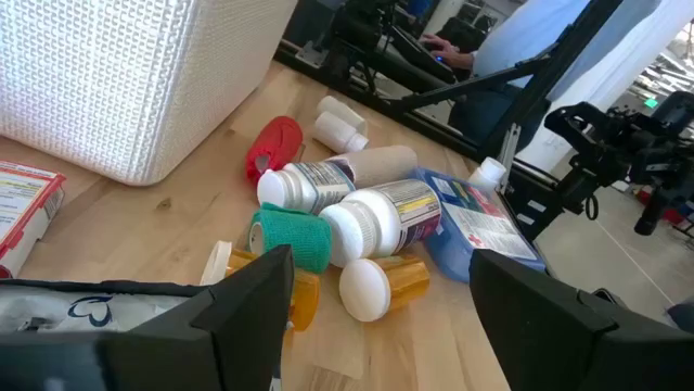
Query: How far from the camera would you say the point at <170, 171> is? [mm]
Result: 256 mm.
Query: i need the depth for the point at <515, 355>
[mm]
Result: 81 mm.
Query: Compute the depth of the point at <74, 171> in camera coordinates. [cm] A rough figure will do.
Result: 22 cm.
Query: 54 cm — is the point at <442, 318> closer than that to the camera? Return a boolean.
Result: True
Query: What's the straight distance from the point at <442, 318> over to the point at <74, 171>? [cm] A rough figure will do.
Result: 28 cm.
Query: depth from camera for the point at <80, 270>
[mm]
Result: 181 mm.
